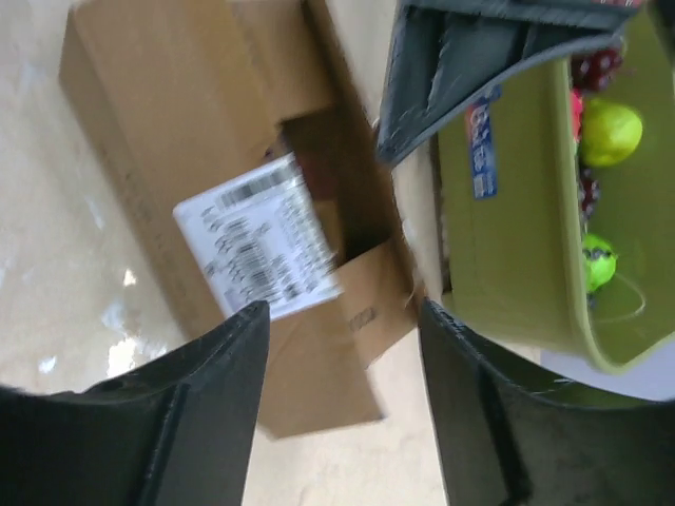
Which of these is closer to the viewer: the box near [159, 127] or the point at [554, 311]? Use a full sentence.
Between the box near [159, 127] and the point at [554, 311], the one closer to the camera is the box near [159, 127].

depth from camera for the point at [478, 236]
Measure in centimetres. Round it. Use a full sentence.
Along the camera's viewing axis, the point at [478, 236] is 41 cm out.

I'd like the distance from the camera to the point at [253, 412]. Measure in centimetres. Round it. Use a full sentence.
In camera coordinates, the point at [253, 412] has a depth of 12 cm.

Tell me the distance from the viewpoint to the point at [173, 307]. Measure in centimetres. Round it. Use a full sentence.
The distance from the camera to the point at [173, 307] is 30 cm.

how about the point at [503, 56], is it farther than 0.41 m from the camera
no

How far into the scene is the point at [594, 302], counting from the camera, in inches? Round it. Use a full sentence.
The z-distance from the camera to the point at [594, 302] is 21 in.

